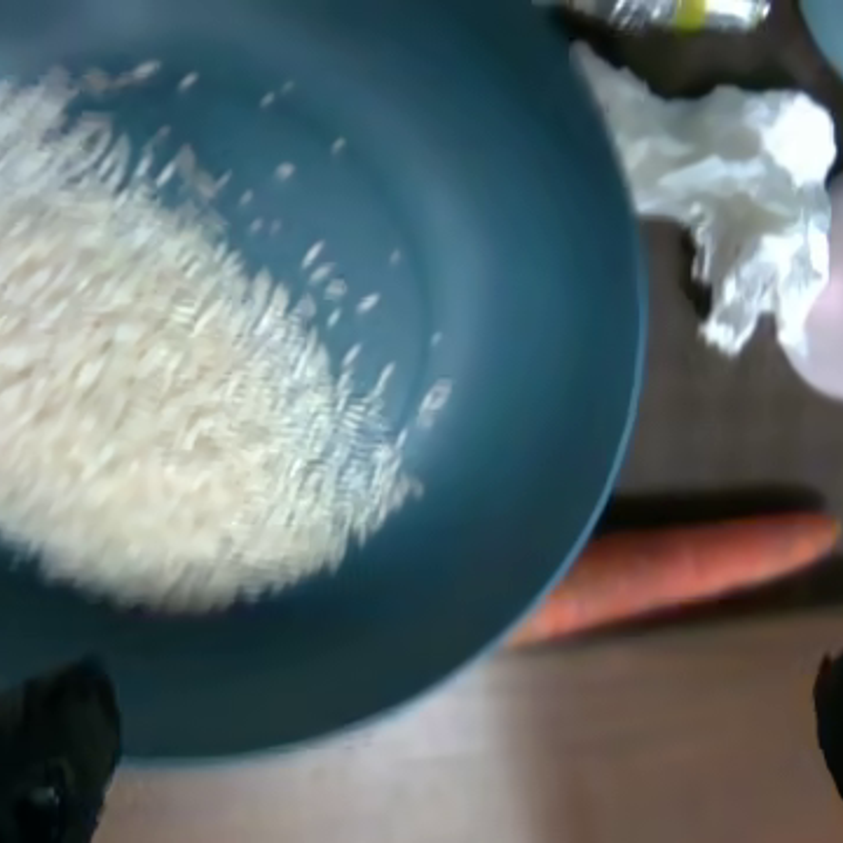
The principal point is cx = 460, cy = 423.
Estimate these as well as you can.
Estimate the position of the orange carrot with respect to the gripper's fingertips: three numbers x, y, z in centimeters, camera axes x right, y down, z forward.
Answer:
(6.7, 1.2, 13.5)
